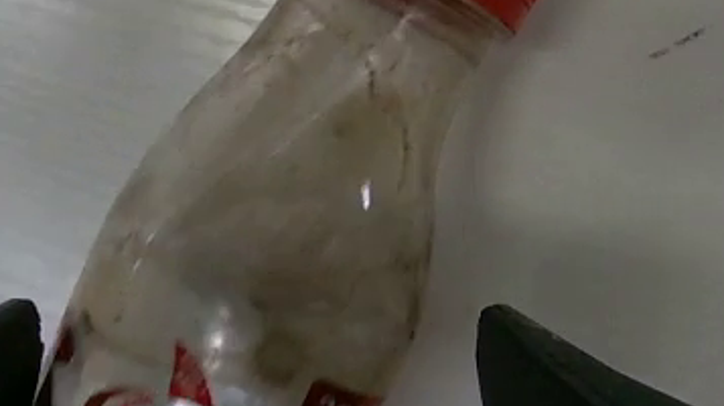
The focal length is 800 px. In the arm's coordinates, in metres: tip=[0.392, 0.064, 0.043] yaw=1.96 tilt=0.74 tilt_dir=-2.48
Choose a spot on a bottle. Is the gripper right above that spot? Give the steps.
Bottle: at (238, 331)
Spot straight below the gripper: (254, 321)
Gap right in the picture ≈ 0.001 m
Gap up in the picture ≈ 0.003 m
Picture right, in the arm's axes = (cos(yaw), sin(yaw)) = (cos(1.96), sin(1.96)) = (-0.379, 0.925)
Picture up, in the arm's axes = (-sin(yaw), cos(yaw)) = (-0.925, -0.379)
Move = gap right × picture right + gap up × picture up = 0.001 × (-0.379, 0.925) + 0.003 × (-0.925, -0.379) = (-0.003, 0.000) m
Goal = tip + move = (0.392, 0.064) + (-0.003, 0.000) = (0.389, 0.064) m
Distance to move = √((-0.003)² + 0.000²) = 0.003 m
Lined up (within 0.02 m)? 0.003 < 0.02, so yes
